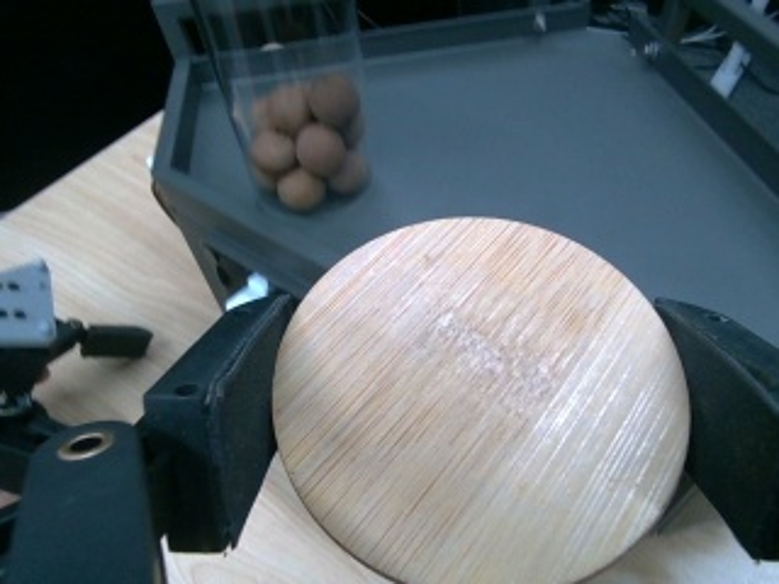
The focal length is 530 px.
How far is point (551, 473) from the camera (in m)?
0.079
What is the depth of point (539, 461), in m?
0.080
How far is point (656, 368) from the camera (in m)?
0.087
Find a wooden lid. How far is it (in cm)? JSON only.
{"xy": [483, 412], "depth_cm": 8.4}
